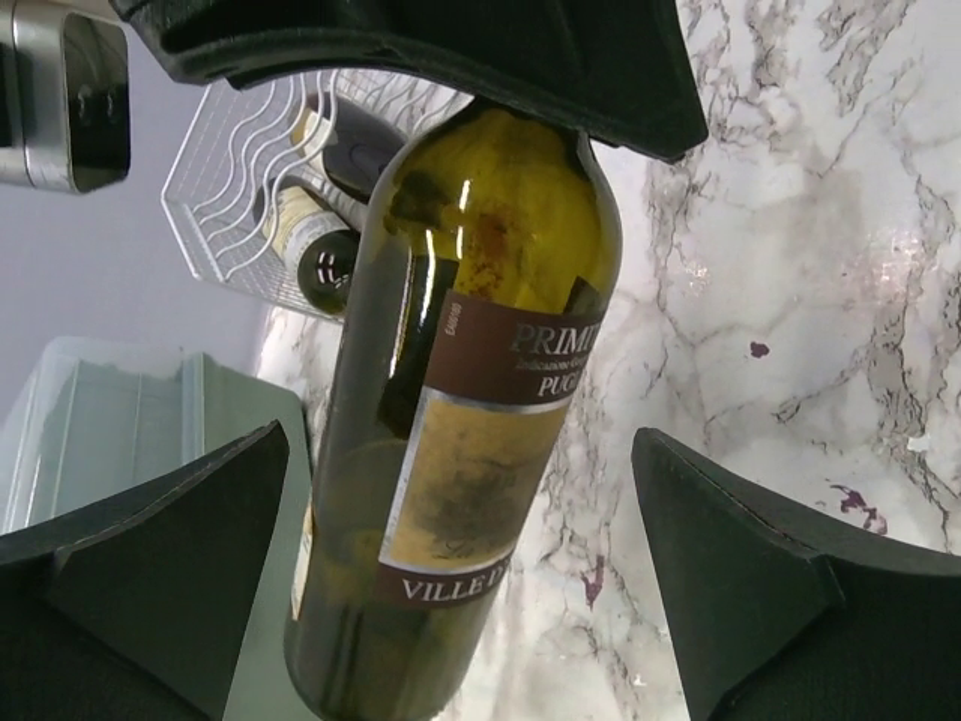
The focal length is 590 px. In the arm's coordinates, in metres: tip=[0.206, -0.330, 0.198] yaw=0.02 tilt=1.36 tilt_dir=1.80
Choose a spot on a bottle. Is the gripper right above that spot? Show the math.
Bottle: at (488, 262)
Going straight down, the gripper lands at: (490, 450)
Offset right in the picture ≈ 0.022 m
Offset up in the picture ≈ 0.039 m
Picture right, in the arm's axes = (cos(yaw), sin(yaw)) = (cos(0.02), sin(0.02)) = (1.000, 0.020)
Picture up, in the arm's axes = (-sin(yaw), cos(yaw)) = (-0.020, 1.000)
Move = offset right × picture right + offset up × picture up = 0.022 × (1.000, 0.020) + 0.039 × (-0.020, 1.000) = (0.021, 0.039) m
Goal = tip + move = (0.206, -0.330) + (0.021, 0.039) = (0.227, -0.291) m
Length of the move = √(0.021² + 0.039²) = 0.044 m
Lined up (within 0.02 m)? 0.044 ≥ 0.02, so no
